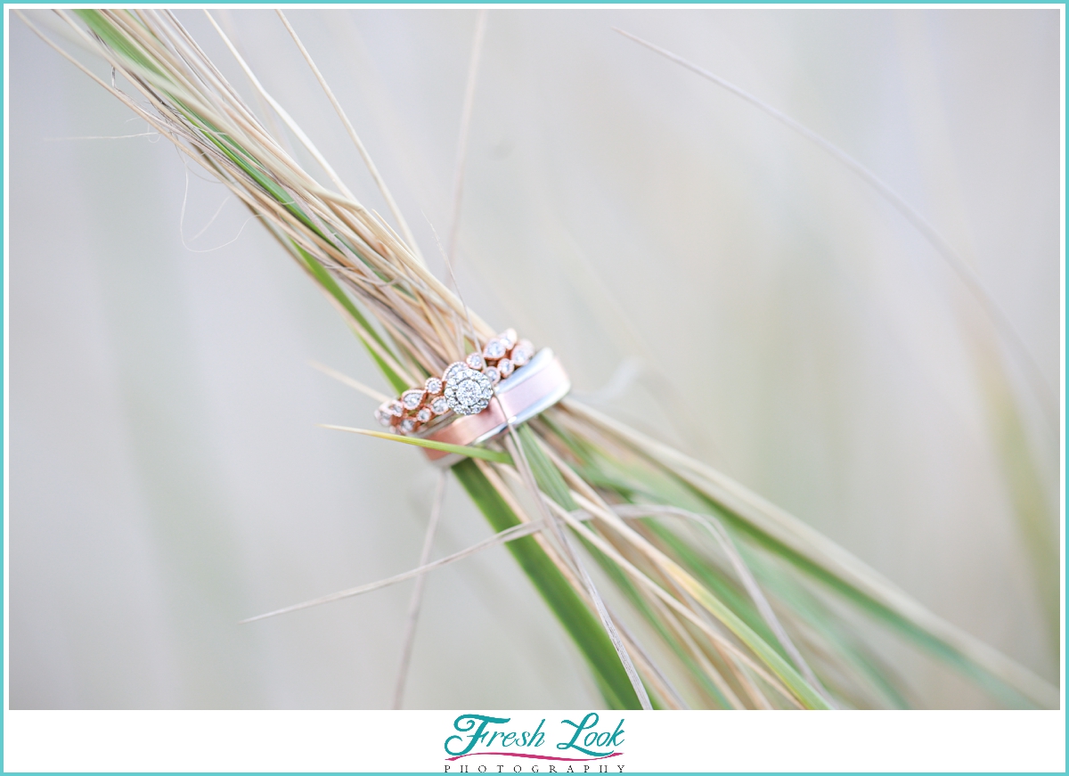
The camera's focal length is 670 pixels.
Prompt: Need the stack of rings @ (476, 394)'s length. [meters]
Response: 0.022 meters

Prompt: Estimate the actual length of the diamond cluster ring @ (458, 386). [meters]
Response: 0.020 meters

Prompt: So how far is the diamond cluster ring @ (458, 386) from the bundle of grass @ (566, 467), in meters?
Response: 0.016 meters

